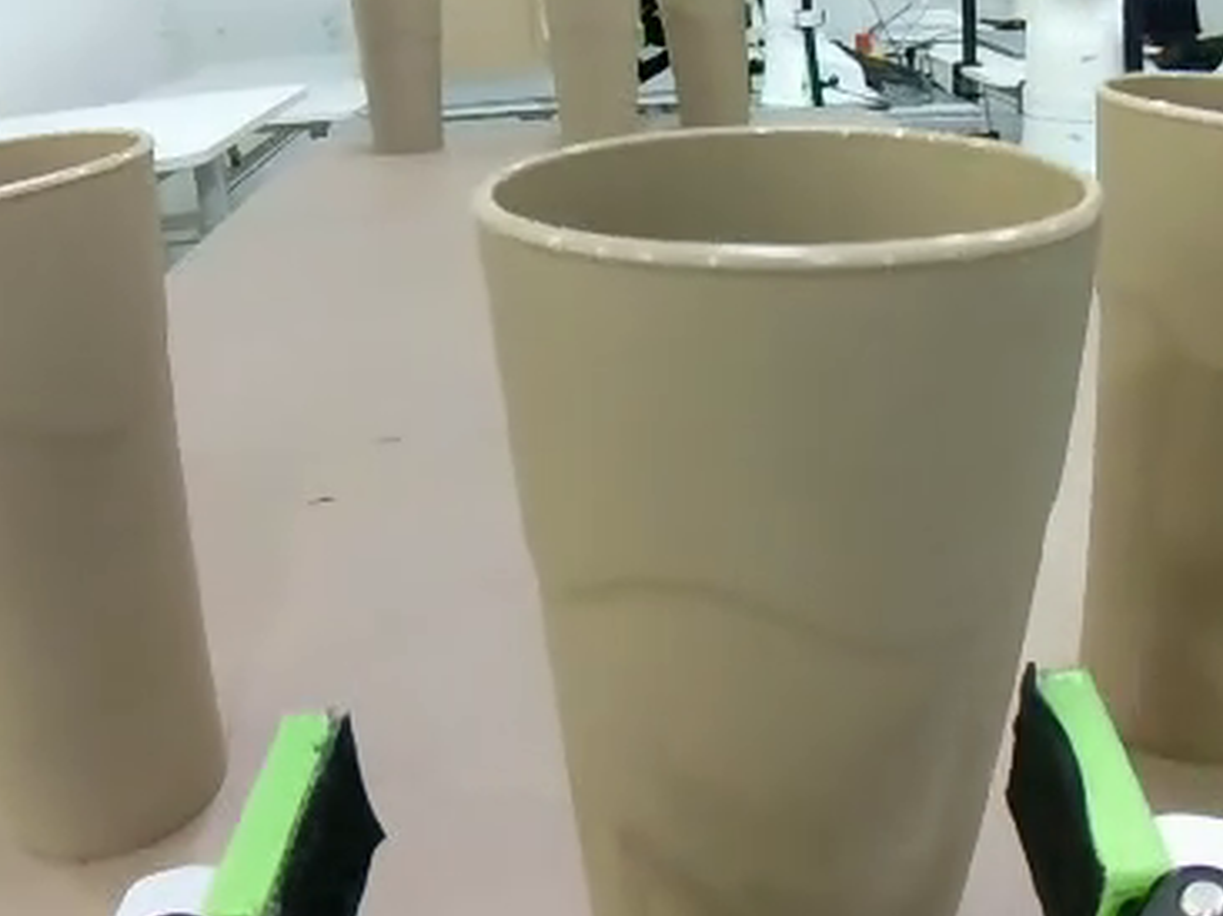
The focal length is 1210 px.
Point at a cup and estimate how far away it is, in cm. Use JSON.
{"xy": [786, 349], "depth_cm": 13.3}
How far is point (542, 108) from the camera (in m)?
2.08
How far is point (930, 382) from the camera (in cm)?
13.6
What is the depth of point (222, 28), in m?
3.59
